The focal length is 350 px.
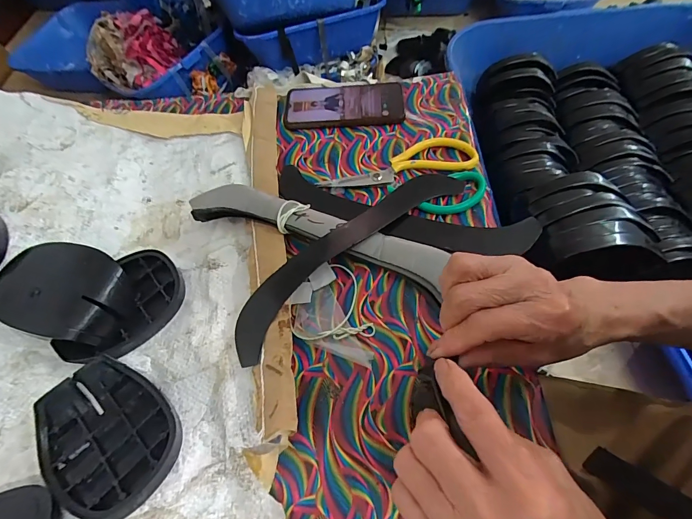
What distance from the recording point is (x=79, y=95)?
1.94 meters

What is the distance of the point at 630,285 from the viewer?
27.9cm

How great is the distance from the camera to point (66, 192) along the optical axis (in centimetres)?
40.7

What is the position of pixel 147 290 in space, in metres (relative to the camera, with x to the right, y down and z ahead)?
(-0.203, 0.032, 0.362)

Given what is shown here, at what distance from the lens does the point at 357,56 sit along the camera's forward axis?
1482mm

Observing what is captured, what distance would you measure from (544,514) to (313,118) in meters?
0.46

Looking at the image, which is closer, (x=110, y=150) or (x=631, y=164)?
(x=110, y=150)

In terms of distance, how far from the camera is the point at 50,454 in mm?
276

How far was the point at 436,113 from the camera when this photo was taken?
1.572ft

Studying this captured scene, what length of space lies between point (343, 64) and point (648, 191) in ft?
4.16

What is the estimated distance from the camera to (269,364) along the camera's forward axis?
288 millimetres

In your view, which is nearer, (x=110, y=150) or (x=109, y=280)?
(x=109, y=280)

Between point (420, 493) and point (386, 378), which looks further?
point (386, 378)

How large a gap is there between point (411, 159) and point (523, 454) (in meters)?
0.35

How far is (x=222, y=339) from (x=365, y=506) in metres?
0.18

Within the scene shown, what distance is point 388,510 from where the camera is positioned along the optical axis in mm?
261

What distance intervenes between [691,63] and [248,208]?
2.739ft

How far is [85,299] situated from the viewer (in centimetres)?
32.4

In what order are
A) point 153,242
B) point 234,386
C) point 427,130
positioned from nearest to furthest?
point 234,386 < point 153,242 < point 427,130

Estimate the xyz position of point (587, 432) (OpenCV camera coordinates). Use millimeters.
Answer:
(239, 172, 343)

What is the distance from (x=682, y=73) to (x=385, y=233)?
2.278ft

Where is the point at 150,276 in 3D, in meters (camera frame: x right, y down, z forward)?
(-0.204, 0.018, 0.369)

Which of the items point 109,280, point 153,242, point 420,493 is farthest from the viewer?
point 153,242
